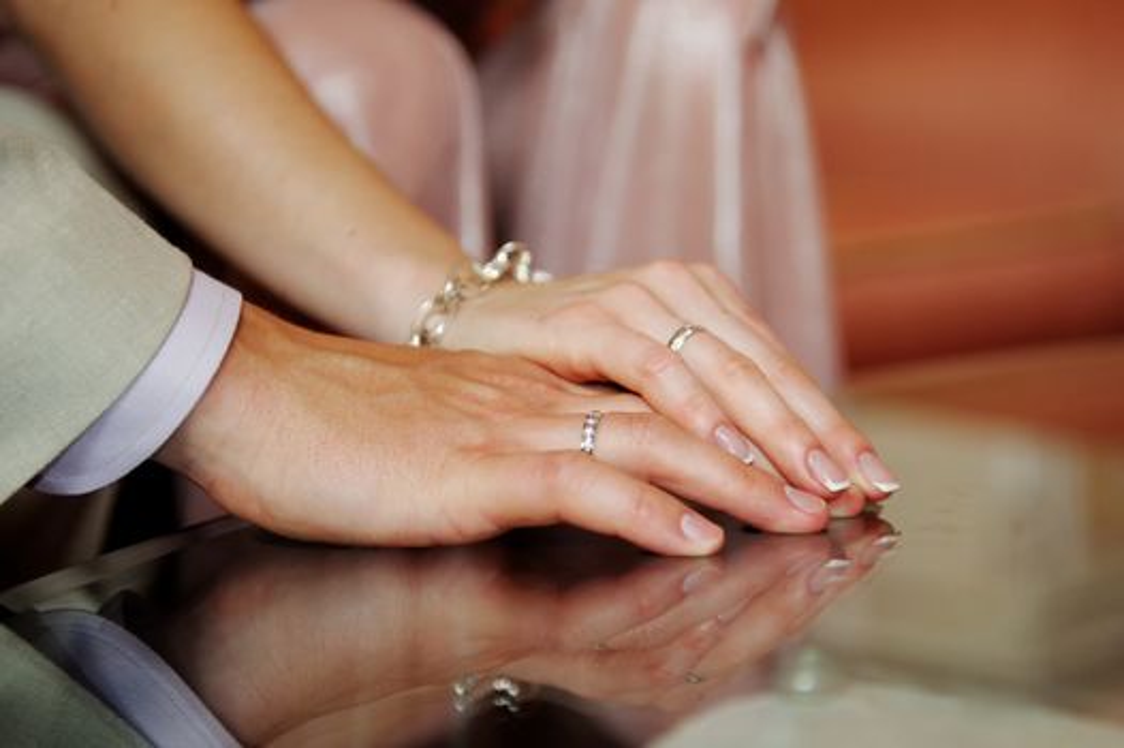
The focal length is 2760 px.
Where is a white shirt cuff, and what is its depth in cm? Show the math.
Position in the image: (152, 396)
Edge pixels: (71, 492), (238, 293)
Size in pixels = sqrt((238 - 71)**2 + (492 - 293)**2) = 260 px
Real size ~ 7.4 cm
Depth = focal length * real size / size in pixels = 2760 * 7.4 / 260 = 78.6 cm
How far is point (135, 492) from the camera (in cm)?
102.9
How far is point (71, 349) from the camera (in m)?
0.761
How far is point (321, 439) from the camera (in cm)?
80.5
